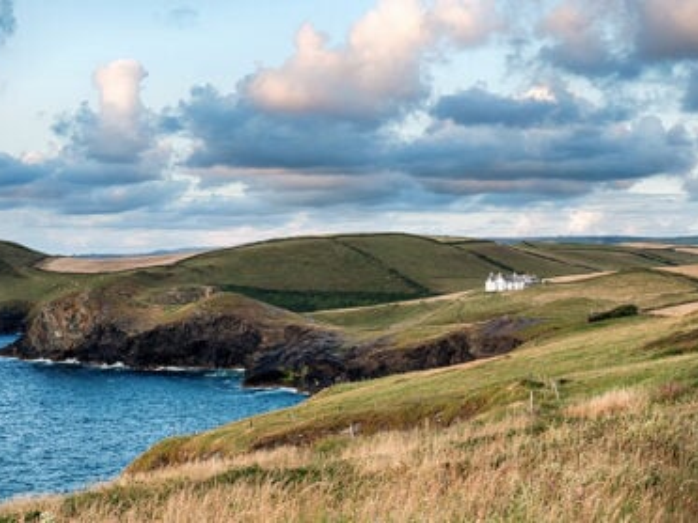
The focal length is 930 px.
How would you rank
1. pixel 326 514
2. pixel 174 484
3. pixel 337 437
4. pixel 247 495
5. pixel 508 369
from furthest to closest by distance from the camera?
pixel 508 369 > pixel 337 437 > pixel 174 484 > pixel 247 495 > pixel 326 514

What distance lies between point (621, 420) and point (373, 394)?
48521 mm

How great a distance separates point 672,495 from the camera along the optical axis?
16.8 meters

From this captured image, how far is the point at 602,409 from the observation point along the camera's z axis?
106ft

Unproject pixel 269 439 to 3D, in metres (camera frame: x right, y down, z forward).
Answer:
(-4.80, 10.81, 56.52)

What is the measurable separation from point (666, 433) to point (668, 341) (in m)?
49.8

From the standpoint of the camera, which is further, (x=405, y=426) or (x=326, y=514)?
(x=405, y=426)

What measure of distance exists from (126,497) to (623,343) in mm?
61290

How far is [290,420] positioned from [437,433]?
3265 centimetres

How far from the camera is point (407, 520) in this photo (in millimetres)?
12750

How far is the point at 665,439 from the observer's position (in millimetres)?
21951

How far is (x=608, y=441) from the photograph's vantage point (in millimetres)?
21514

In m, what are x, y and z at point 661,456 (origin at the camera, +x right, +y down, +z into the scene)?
(6.83, 4.26, 20.41)

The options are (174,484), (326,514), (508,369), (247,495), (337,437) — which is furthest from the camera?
(508,369)

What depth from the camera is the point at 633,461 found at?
18354 millimetres

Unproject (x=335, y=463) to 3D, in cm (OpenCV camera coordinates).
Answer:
(-33, 514, 2364)

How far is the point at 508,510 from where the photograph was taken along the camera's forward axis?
1371 cm

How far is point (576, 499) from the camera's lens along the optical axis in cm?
1476

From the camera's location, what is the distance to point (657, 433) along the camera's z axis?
22.9 metres

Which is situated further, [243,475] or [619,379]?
[619,379]

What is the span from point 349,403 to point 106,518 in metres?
53.8

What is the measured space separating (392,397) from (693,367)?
24.8m

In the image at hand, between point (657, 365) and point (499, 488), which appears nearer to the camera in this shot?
point (499, 488)
